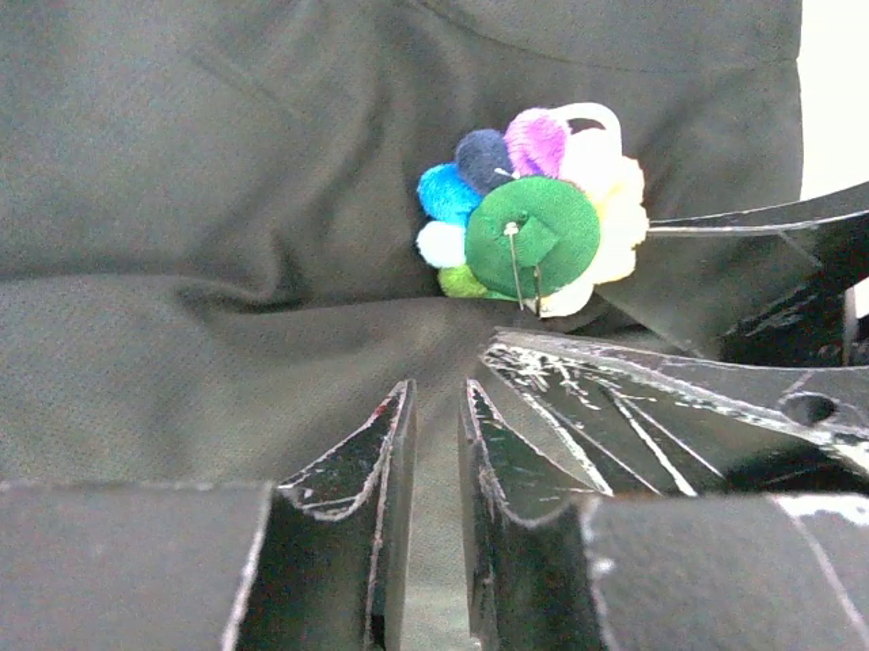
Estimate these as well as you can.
1. How far should the jaws open to grab the brooch located at <537, 231>? Reply in plain English.
Roughly 6.9 centimeters.
2. distance from camera to the brooch located at <537, 231>? Reply in plain English.
Maybe 15.6 centimeters.
3. Could you estimate how far the garment located at <204, 163> is from the camera? Reply in plain English.
The camera is 14.3 centimeters from the garment located at <204, 163>.
